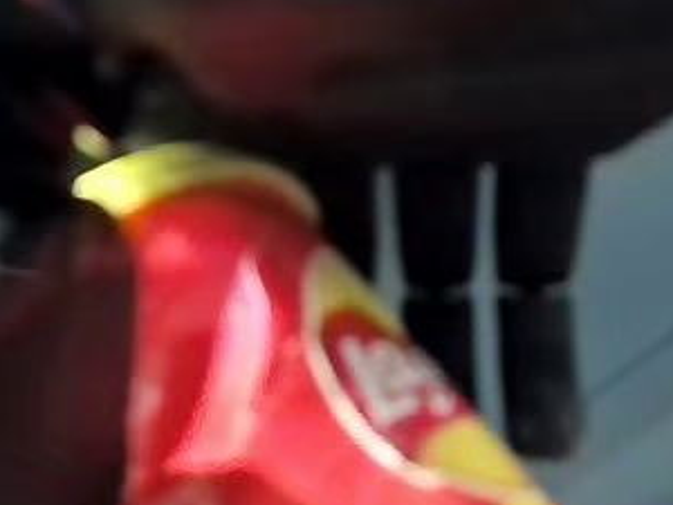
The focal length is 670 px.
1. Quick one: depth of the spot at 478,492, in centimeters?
Estimated at 7.1 centimeters.
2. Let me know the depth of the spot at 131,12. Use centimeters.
Somewhere near 5.6 centimeters.
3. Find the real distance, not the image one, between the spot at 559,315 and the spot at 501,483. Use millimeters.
They're about 53 millimeters apart.
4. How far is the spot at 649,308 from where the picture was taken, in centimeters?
Looks like 38.1 centimeters.
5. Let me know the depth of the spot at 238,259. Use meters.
The depth is 0.076 meters.
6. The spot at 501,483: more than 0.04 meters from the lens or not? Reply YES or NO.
YES
